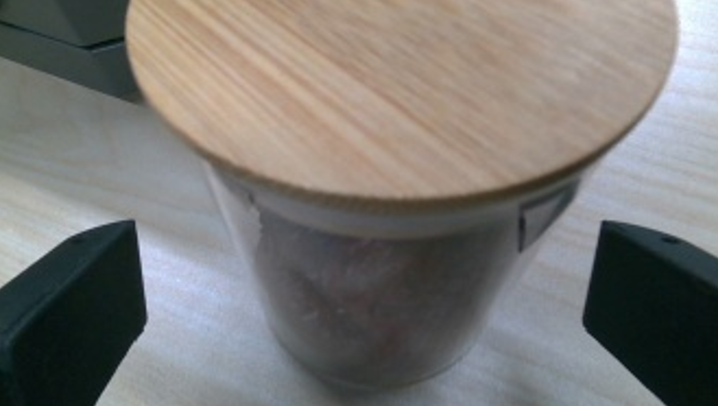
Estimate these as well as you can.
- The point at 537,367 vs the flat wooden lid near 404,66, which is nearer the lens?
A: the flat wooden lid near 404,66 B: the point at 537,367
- A
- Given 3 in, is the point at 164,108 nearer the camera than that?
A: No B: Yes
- B
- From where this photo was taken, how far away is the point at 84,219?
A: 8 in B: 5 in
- B
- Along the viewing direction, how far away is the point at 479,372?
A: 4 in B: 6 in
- A
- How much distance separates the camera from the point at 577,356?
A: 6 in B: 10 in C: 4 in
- C
